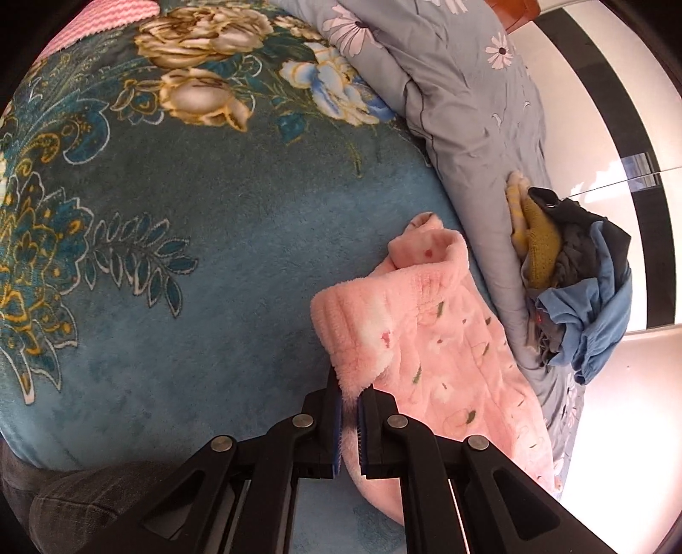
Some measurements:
(1) Depth of the surface at (541, 360) from the viewer? Report lengths in centimeters.
Solution: 40.5
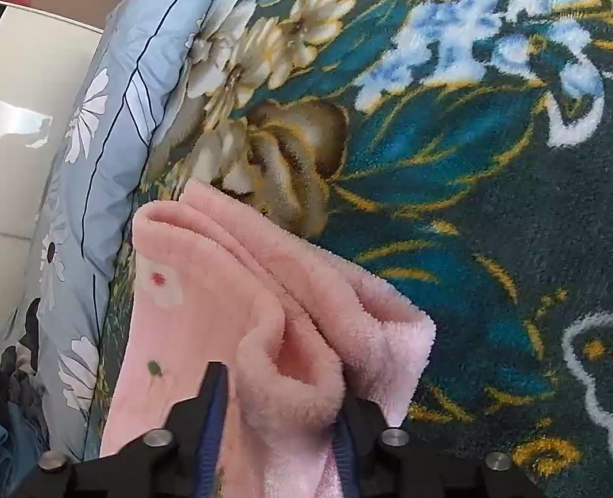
(2) Depth of the surface at (476, 226) from the viewer? Report lengths in centimeters.
Solution: 11.0
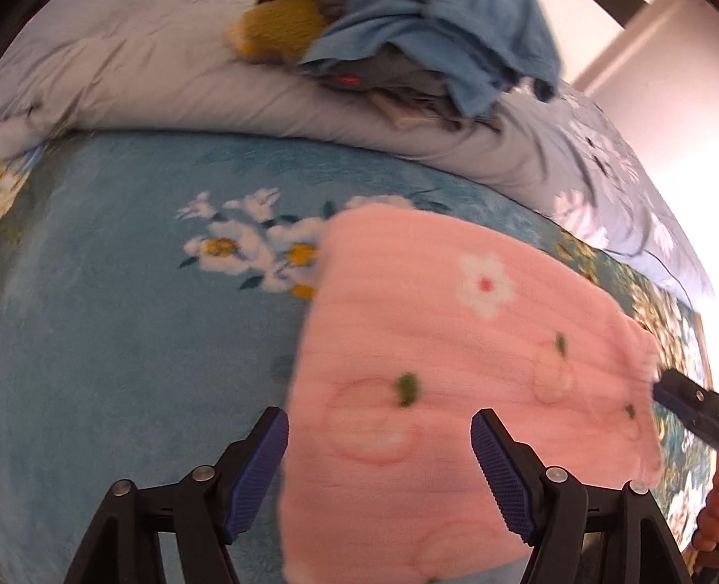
(3) Depth of the surface at (220, 218) from the viewer? Report lengths in centimeters.
Solution: 23.8
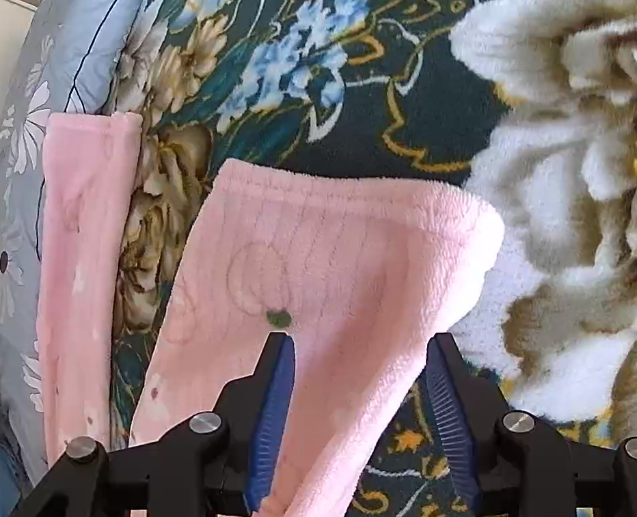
(4) Depth of the surface at (193, 70) from the viewer? Report lengths in centimeters.
Solution: 31.8
